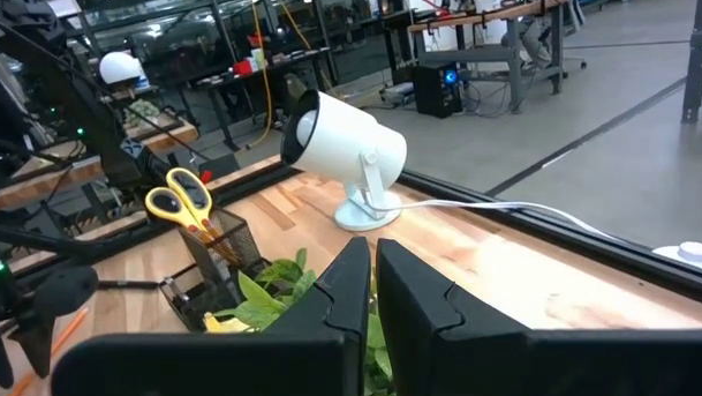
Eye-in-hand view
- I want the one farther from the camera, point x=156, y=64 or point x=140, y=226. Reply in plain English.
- Point x=156, y=64 is deeper.
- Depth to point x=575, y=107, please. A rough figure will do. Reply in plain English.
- Roughly 3.0 m.
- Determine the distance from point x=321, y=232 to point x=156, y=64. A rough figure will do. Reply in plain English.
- approx 4.3 m
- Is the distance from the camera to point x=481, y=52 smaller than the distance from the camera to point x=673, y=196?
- no
